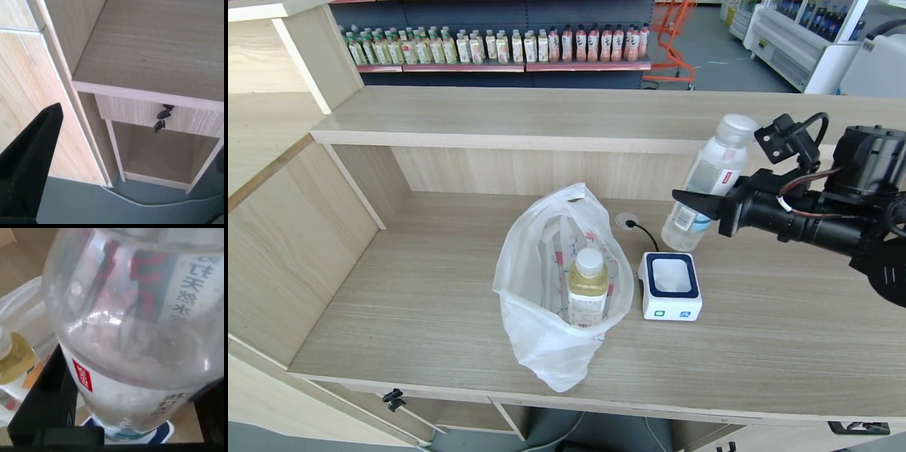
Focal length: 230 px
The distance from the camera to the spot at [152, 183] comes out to 102.5 cm.
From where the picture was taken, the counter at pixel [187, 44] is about 45.3 cm away.
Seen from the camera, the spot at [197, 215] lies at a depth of 95.0 cm.
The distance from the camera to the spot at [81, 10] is 42.4 cm.
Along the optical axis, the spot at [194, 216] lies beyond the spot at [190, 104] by 55.4 cm.
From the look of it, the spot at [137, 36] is 47.5 cm from the camera.
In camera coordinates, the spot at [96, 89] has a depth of 42.7 cm.
